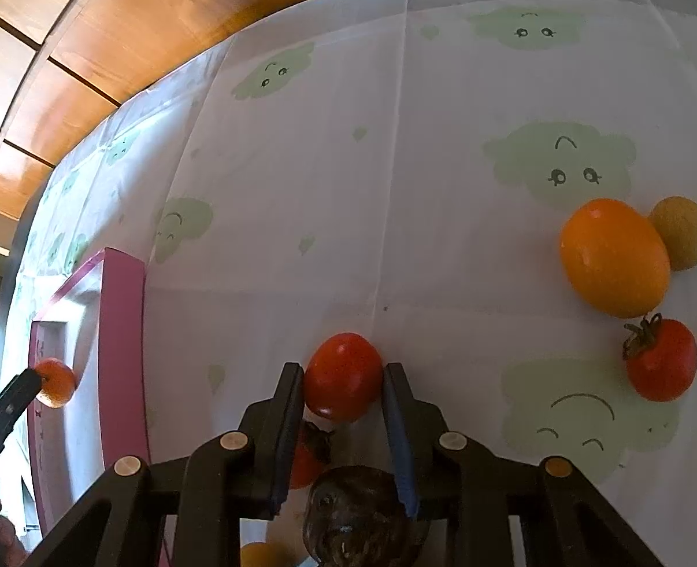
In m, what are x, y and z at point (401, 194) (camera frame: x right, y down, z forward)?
(0.022, -0.036, 0.141)

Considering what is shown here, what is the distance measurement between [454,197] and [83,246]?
1.064ft

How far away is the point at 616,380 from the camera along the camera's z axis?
0.294ft

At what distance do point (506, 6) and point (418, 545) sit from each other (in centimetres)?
25.6

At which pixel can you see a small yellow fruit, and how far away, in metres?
(264, 566), 0.101 metres

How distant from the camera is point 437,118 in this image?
0.469ft

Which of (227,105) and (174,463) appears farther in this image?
(227,105)

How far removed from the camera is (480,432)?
0.10m

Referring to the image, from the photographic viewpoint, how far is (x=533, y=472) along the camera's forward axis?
0.07 m

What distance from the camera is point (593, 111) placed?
4.43 inches

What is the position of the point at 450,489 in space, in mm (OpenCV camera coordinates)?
(23, 45, 67)

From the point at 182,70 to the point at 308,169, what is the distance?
252mm

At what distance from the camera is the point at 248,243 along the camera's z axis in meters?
0.17

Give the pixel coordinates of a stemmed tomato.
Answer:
(662,359)

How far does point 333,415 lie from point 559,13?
22.9 cm

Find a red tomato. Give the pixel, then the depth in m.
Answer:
(341, 367), 0.108 m

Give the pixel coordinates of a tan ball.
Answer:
(682,232)

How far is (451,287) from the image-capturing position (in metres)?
0.12

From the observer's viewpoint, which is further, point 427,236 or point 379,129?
point 379,129

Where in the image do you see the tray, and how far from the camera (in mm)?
(122, 338), 169 mm

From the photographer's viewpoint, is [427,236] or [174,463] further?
[427,236]

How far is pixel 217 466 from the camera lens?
2.65 inches

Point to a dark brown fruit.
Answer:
[359, 526]
